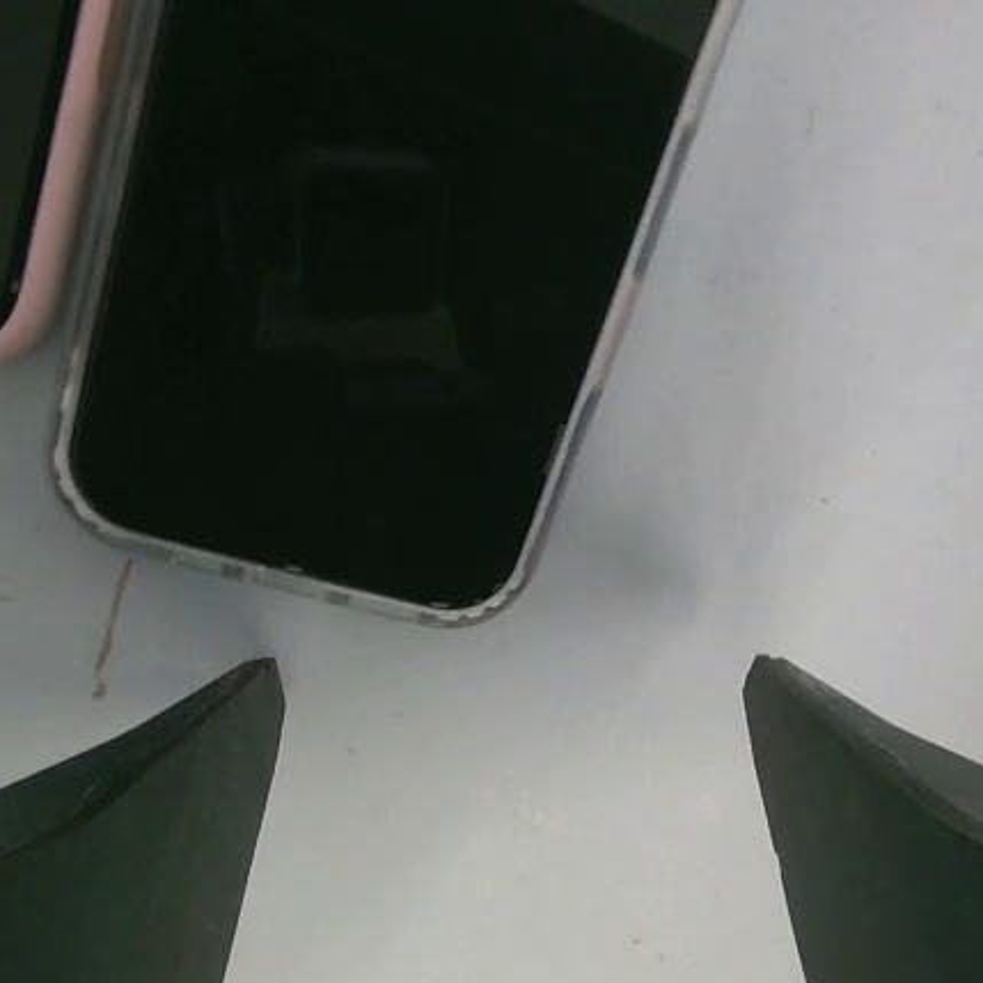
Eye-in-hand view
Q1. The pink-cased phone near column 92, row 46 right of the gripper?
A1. no

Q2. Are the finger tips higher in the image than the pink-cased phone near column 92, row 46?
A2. no

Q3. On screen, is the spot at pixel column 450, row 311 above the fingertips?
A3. yes

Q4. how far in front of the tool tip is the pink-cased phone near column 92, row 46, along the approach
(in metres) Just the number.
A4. 0.039

